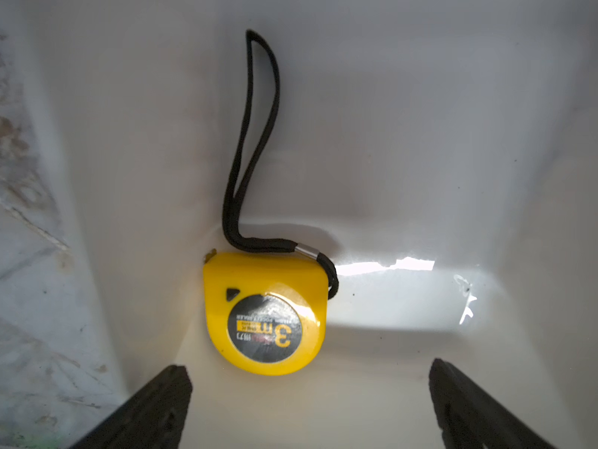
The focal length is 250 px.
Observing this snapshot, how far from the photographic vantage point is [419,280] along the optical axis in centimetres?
12.9

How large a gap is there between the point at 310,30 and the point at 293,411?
15.7 cm

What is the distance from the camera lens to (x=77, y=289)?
159 millimetres

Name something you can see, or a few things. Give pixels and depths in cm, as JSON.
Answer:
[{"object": "box wall", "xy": [421, 175], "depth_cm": 11.2}]

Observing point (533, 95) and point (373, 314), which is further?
point (373, 314)

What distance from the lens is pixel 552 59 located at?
93mm

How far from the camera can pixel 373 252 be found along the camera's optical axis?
126mm

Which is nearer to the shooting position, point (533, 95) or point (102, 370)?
point (533, 95)

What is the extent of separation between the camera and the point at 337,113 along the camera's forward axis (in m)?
0.108

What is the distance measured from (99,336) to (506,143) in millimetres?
252

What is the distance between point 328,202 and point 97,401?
228 mm

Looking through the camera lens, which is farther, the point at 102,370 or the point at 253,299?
the point at 102,370

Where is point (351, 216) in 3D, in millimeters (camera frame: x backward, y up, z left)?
(-122, 4, -26)

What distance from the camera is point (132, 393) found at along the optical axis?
5.06 inches

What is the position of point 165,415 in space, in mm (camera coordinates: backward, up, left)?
(-80, -57, 42)

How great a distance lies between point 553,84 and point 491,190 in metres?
0.041

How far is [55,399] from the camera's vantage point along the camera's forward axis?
0.654 feet

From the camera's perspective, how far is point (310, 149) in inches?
4.50
